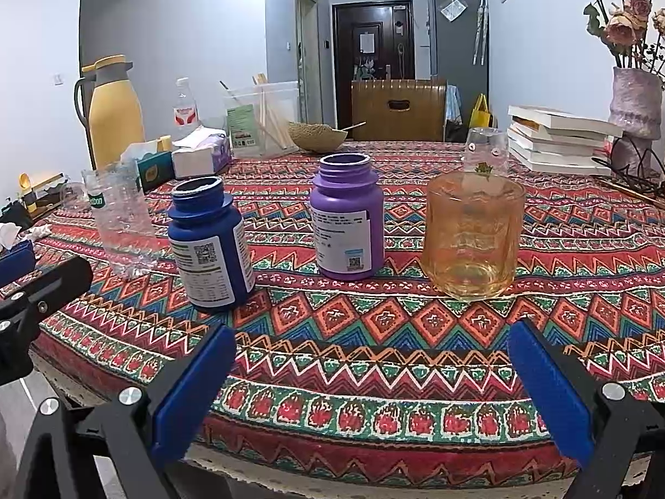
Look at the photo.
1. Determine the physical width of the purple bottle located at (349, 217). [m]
0.059 m
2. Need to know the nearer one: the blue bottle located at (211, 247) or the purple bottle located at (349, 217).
The blue bottle
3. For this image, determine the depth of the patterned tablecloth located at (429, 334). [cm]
22.2 cm
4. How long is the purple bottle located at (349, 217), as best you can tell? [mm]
112 mm
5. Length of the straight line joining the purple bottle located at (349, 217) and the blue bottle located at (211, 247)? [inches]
4.2 in
